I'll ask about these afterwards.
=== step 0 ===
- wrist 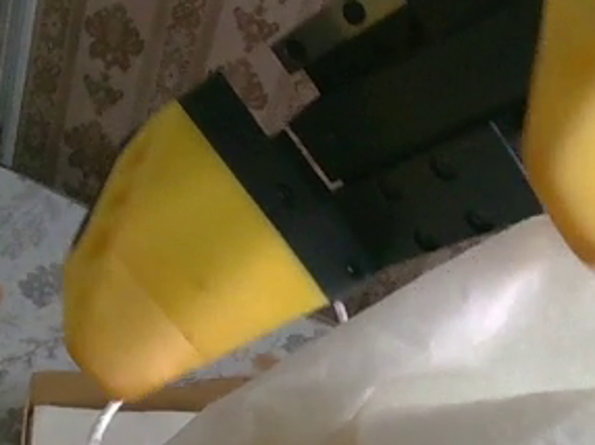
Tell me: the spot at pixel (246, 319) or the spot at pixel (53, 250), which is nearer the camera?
The spot at pixel (246, 319) is nearer.
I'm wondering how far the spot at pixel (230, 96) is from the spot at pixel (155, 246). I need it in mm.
About 43 millimetres apart.
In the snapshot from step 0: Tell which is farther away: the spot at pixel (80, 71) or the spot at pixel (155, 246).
The spot at pixel (80, 71) is further away.
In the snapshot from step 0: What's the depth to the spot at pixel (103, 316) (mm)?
Roughly 151 millimetres.
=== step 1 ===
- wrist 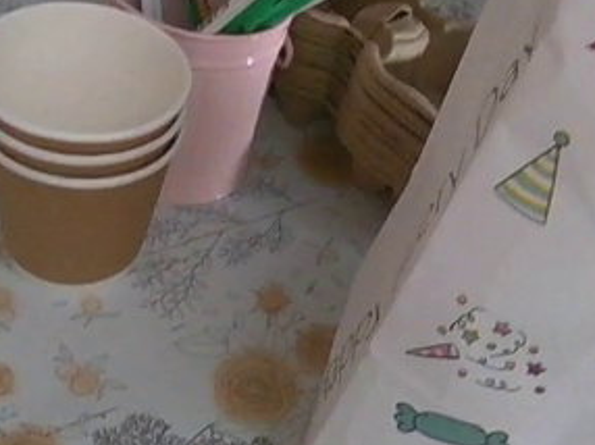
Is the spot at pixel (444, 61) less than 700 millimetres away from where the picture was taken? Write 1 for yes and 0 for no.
1
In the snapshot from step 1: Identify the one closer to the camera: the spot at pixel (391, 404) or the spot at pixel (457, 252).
The spot at pixel (457, 252), it seems.
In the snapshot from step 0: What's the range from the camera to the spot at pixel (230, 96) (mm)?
It's roughly 187 millimetres from the lens.
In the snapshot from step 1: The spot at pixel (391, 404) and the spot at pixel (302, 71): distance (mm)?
My estimate is 244 millimetres.
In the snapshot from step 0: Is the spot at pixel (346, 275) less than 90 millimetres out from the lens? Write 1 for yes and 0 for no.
0
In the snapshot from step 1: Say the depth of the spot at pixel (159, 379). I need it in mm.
It's about 382 millimetres away.
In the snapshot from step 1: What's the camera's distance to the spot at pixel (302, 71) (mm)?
Around 471 millimetres.
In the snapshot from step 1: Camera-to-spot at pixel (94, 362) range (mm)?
380 millimetres, roughly.
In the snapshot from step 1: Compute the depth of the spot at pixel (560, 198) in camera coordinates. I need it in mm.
It's about 206 millimetres away.
